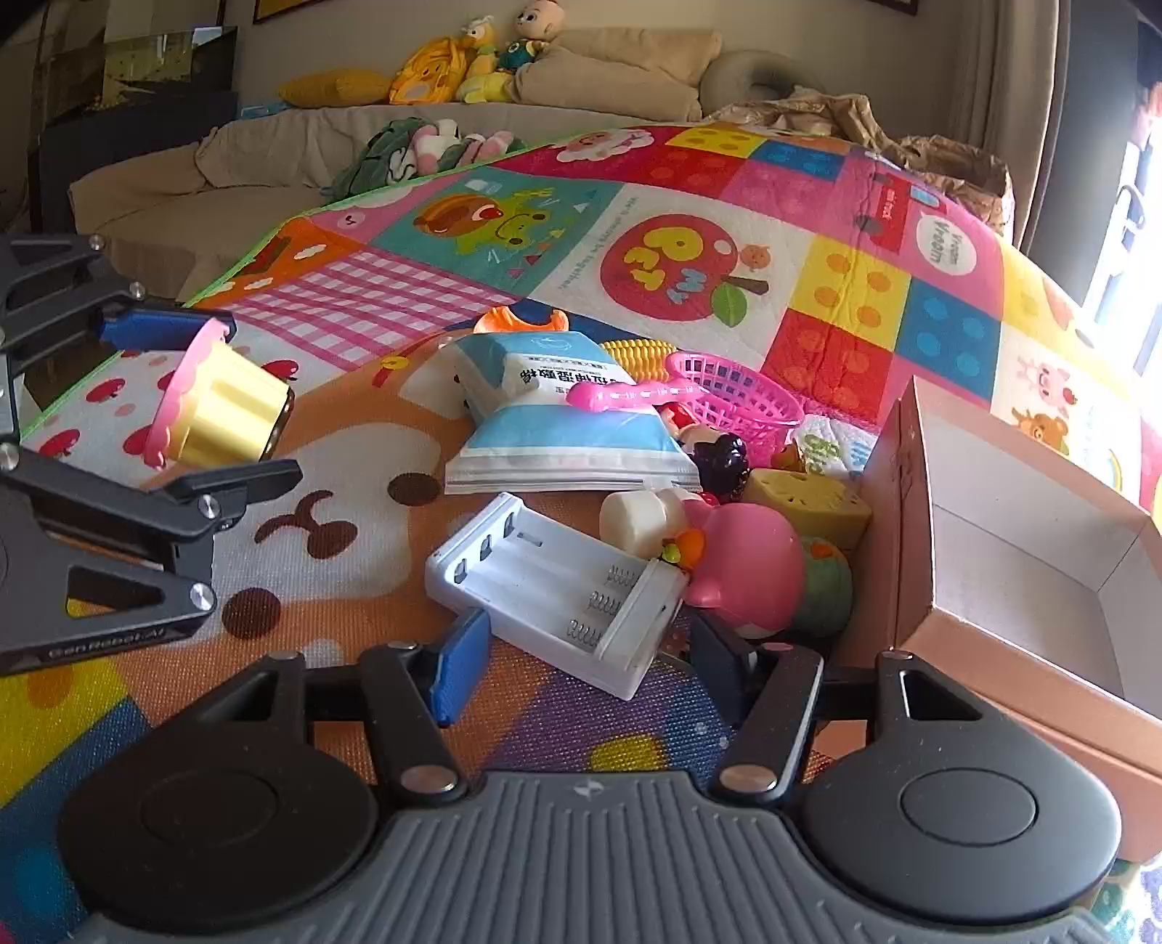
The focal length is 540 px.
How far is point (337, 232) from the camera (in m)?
0.491
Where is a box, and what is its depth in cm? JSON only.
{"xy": [1017, 531], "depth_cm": 25.5}
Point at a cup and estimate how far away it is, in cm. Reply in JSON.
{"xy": [218, 414], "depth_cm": 14.4}
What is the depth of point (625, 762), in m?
0.140
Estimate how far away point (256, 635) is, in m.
0.149
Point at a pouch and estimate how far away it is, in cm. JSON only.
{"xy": [560, 429], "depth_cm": 21.0}
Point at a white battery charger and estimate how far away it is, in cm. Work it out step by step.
Pixel: (560, 589)
Edges: (452, 536), (661, 640)
Span in pixels = sqrt((661 - 452)^2 + (640 - 536)^2) = 233 px
Real span: about 7.7 cm
Depth = focal length * real span / span in pixels = 540 * 7.7 / 233 = 17.8 cm
